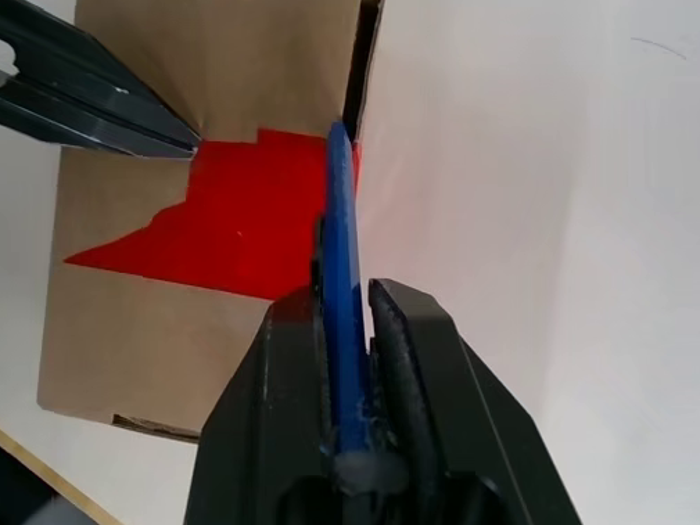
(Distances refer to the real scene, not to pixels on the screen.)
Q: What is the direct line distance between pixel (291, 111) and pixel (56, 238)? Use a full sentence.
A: The Euclidean distance from pixel (291, 111) to pixel (56, 238) measures 8 cm.
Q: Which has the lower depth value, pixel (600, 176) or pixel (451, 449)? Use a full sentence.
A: Looking at pixel (600, 176) and pixel (451, 449), the camera sits closer to pixel (451, 449).
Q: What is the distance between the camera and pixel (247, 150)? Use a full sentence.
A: The distance between the lens and pixel (247, 150) is 16 cm.
